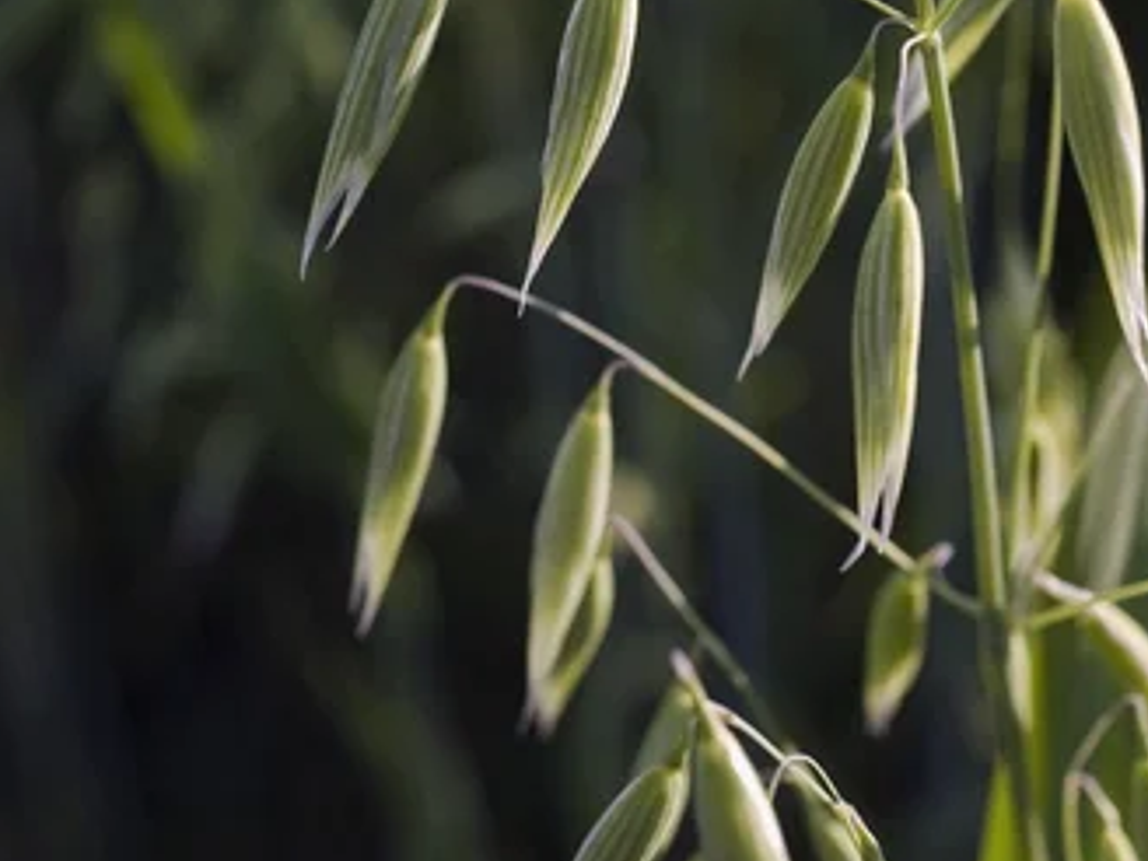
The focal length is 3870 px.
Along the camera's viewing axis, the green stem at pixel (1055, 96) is 20.6 cm out.
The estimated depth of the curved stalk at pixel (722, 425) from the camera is 20.1 cm.
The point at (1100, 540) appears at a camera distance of 24.0 cm.
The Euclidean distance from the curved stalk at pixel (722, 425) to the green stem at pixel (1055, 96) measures 2.5 cm.
